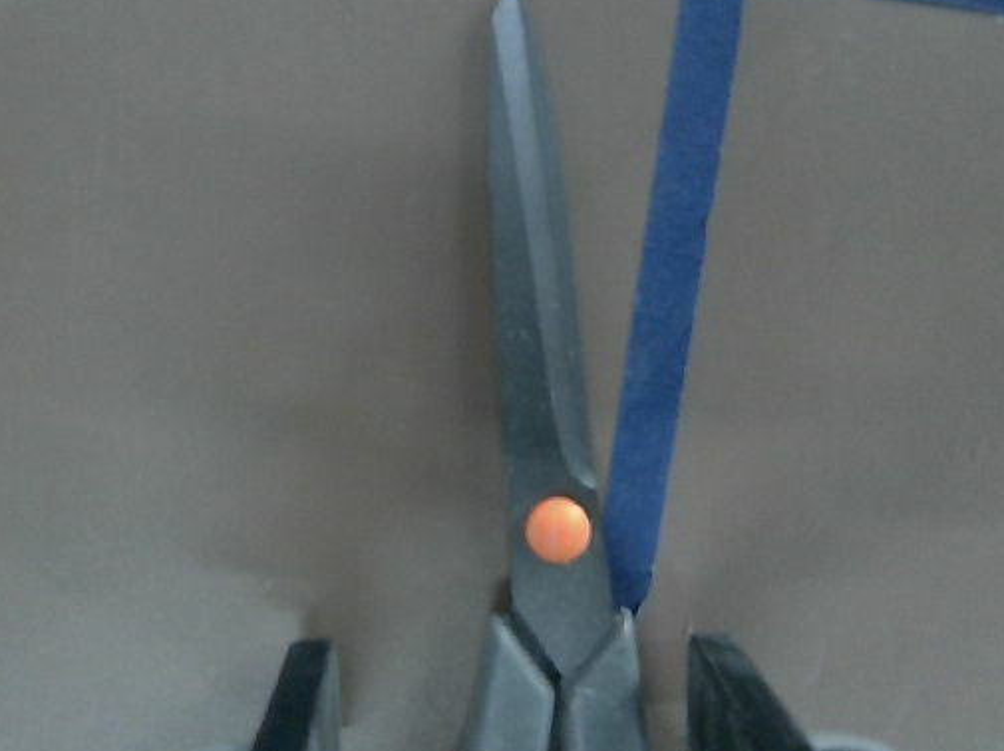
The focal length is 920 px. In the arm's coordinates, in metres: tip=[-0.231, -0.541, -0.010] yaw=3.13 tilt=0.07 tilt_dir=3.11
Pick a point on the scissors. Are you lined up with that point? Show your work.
Scissors: at (553, 750)
Spot straight below the gripper: (510, 686)
Gap right in the picture ≈ 0.005 m
Gap up in the picture ≈ -0.003 m
Picture right, in the arm's axes = (cos(yaw), sin(yaw)) = (cos(3.13), sin(3.13)) = (-1.000, 0.012)
Picture up, in the arm's axes = (-sin(yaw), cos(yaw)) = (-0.012, -1.000)
Move = gap right × picture right + gap up × picture up = 0.005 × (-1.000, 0.012) + (-0.003) × (-0.012, -1.000) = (-0.005, 0.003) m
New position = tip + move = (-0.231, -0.541) + (-0.005, 0.003) = (-0.236, -0.538) m
Length of the move = √((-0.005)² + 0.003²) = 0.006 m
Lined up (within 0.02 m)? 0.006 < 0.02, so yes
